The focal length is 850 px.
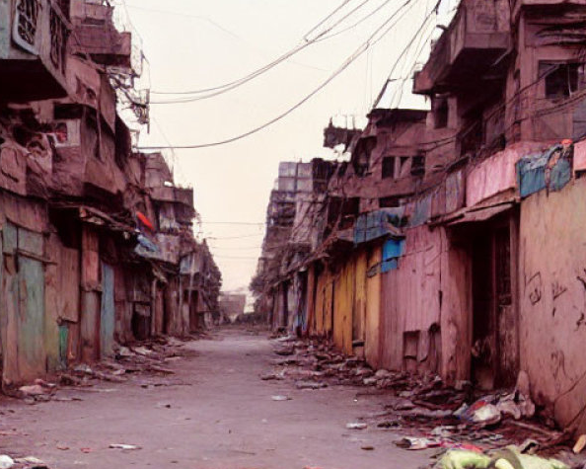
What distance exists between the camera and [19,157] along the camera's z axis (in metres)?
14.4

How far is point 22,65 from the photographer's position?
11.1 m

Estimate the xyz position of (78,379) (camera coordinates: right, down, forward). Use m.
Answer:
(-4.44, 3.00, 17.37)

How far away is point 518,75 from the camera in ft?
66.6

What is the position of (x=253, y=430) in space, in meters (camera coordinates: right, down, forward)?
(-0.51, 2.49, 10.85)

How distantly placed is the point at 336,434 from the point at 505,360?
12.0ft

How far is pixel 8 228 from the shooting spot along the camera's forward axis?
14188 mm

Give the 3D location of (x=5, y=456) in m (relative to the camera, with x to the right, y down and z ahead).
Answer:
(-2.73, 2.11, 7.95)

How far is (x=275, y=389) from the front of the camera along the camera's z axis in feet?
56.0

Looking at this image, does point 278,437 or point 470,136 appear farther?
point 470,136

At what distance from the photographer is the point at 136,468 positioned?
8.06 metres

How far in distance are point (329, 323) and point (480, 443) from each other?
23.1 m

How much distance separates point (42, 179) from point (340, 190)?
25.9 metres

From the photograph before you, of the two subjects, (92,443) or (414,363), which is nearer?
(92,443)

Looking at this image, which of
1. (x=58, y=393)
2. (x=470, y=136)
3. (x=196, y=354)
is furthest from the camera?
(x=196, y=354)

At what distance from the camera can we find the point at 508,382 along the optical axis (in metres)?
12.8

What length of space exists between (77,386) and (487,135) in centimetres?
1287

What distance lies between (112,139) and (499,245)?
61.8 ft

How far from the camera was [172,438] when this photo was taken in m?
10.0

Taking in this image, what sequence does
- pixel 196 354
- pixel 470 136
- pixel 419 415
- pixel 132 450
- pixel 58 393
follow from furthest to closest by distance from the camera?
1. pixel 196 354
2. pixel 470 136
3. pixel 58 393
4. pixel 419 415
5. pixel 132 450

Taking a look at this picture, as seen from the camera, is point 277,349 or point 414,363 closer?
point 414,363

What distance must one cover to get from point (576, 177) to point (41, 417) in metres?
7.63

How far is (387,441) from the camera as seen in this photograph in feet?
32.9
